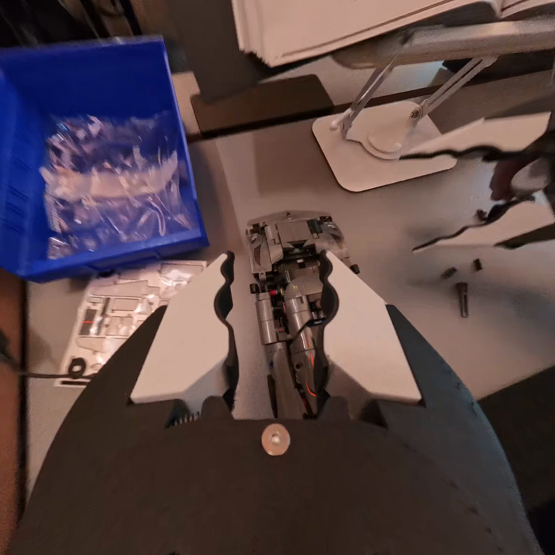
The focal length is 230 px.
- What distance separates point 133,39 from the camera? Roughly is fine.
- 32 centimeters.
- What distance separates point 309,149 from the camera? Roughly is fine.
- 40 centimeters.
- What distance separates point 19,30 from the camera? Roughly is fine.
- 112 centimeters.
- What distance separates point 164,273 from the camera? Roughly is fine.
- 31 centimeters.
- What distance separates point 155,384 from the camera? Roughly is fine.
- 6 centimeters.
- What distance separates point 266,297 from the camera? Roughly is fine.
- 25 centimeters.
